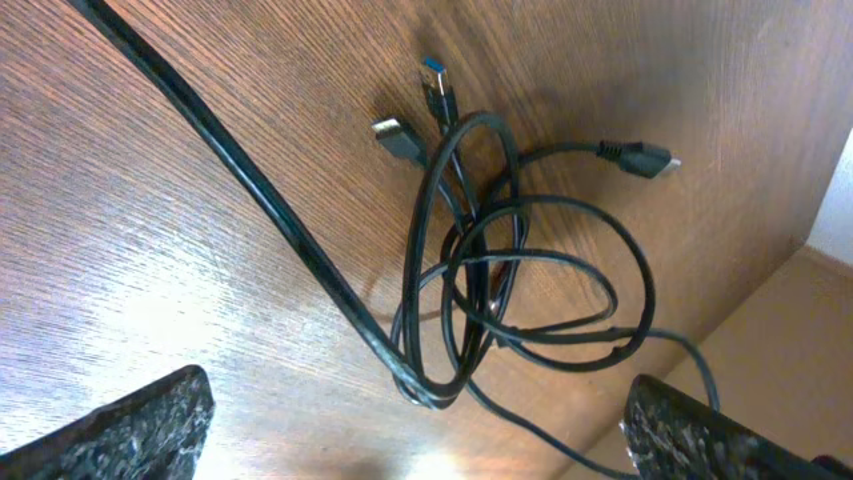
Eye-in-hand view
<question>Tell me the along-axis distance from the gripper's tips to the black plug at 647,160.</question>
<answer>About 0.196 m</answer>
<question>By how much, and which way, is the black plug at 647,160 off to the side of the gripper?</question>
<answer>0.138 m right</answer>
